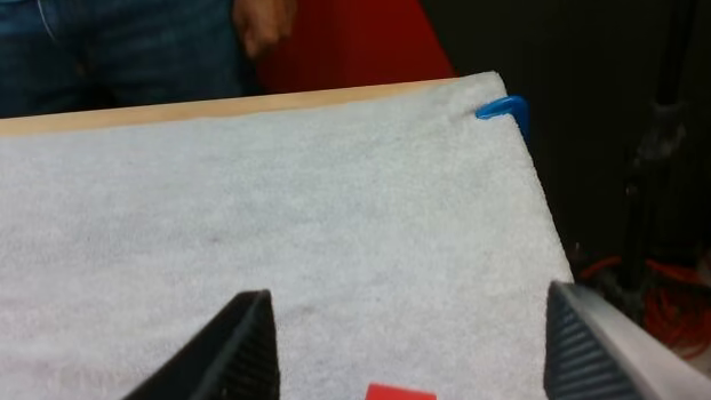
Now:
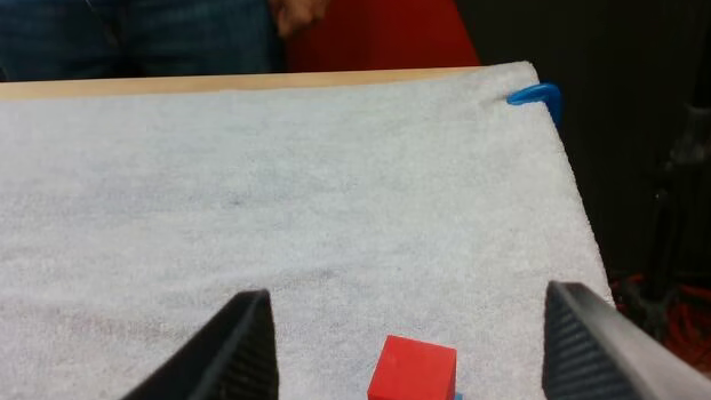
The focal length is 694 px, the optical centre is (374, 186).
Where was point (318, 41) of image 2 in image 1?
[287, 52]
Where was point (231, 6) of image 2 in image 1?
[197, 30]
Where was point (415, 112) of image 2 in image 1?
[386, 132]
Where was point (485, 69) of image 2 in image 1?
[453, 81]
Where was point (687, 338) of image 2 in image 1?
[665, 317]
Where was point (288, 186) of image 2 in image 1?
[265, 219]
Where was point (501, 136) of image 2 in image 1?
[471, 153]
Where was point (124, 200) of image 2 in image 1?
[103, 243]
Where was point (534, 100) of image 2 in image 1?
[502, 112]
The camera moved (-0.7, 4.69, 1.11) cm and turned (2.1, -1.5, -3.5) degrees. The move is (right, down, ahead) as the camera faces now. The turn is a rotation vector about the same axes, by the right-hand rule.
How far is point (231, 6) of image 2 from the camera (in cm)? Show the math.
Same point in image 1: (197, 30)
Lens distortion: small
Corrected for the turn = (197, 30) rotated by (-2.1, 1.5, 3.5) degrees = (226, 48)
Shift in y = 48 - 6 = 42 px
Pixels from centre = 48 - 186 = -138 px
Depth = (focal length × move down - pixels from centre × move ahead) / shift = (694 × 4.69 - (-138) × 1.11) / 42 = (3254.86 - (-153.18)) / 42 = 3408.04 / 42 = 81.1 cm
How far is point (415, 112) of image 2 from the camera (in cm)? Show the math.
Same point in image 1: (386, 132)
Lens distortion: small
Corrected for the turn = (386, 132) rotated by (-2.1, 1.5, 3.5) degrees = (407, 159)
Shift in y = 159 - 112 = 47 px
Pixels from centre = 159 - 186 = -27 px
Depth = (focal length × move down - pixels from centre × move ahead) / shift = (694 × 4.69 - (-27) × 1.11) / 47 = (3254.86 - (-29.97)) / 47 = 3284.83 / 47 = 69.9 cm
